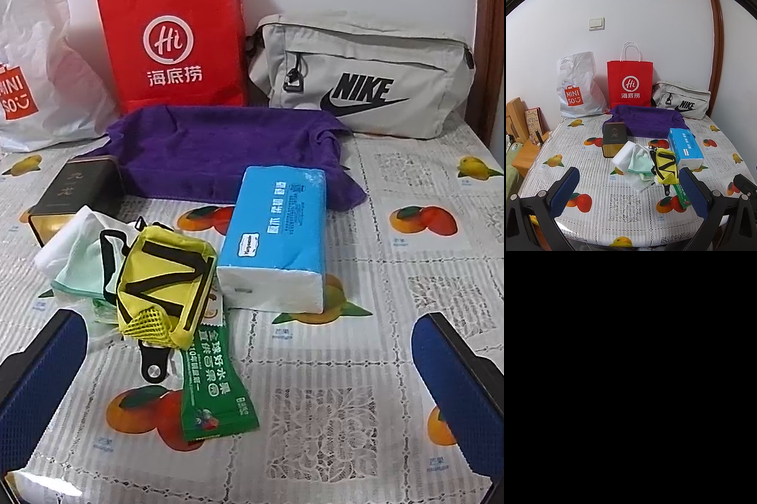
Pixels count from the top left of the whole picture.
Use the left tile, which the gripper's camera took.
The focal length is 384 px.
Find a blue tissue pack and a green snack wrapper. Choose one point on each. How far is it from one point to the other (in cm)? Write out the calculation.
Blue tissue pack: pixel (278, 238), depth: about 33.0 cm
Green snack wrapper: pixel (218, 394), depth: about 27.0 cm
Gap in the image plane: about 12.7 cm
Depth gap = 33.0 - 27.0 = 6.0 cm
Distance = sqrt(gap in the image plane^2 + depth gap^2) = sqrt(12.7^2 + 6.0^2) = 14.0 cm
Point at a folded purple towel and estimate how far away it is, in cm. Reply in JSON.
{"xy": [223, 148], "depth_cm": 58.4}
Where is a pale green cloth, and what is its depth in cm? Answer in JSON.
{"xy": [80, 272], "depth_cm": 32.4}
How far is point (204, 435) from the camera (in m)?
0.242
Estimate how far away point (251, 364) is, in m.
0.293
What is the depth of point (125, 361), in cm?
30.0
